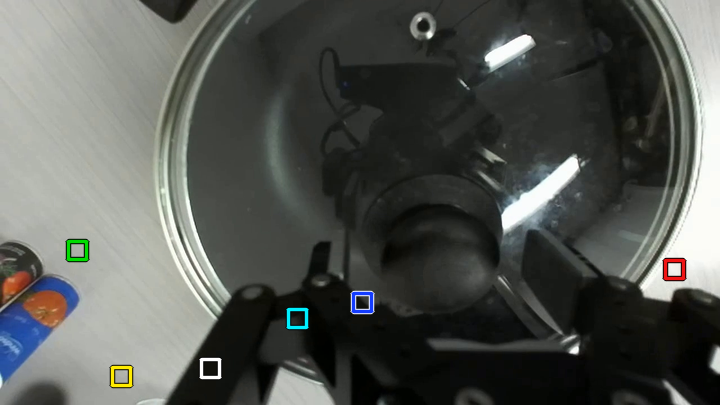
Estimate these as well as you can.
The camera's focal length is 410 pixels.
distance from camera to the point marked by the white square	0.09 m
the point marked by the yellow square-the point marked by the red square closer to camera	the point marked by the red square
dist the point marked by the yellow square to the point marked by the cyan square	0.42 m
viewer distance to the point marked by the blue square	0.11 m
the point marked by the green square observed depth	0.36 m
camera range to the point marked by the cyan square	0.11 m
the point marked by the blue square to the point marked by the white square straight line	0.04 m
